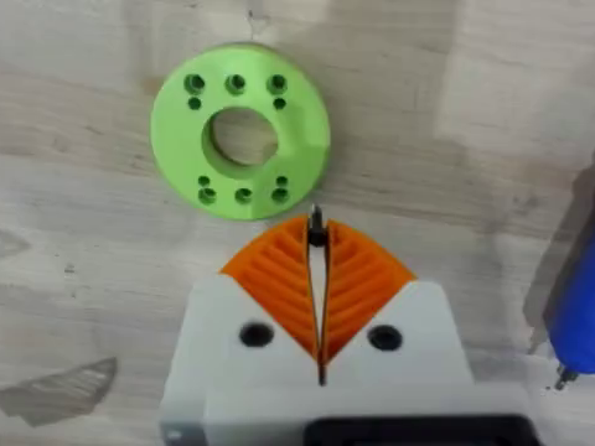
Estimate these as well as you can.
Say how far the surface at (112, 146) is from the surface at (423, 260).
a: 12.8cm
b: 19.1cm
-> b
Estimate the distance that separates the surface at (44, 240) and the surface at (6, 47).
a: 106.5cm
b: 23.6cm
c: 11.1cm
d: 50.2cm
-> c
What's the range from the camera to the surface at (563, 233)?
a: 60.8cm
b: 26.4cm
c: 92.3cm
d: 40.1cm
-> b
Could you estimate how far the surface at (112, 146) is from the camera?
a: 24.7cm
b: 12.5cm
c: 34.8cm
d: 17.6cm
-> a
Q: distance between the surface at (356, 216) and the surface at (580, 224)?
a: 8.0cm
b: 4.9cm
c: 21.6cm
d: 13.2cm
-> d
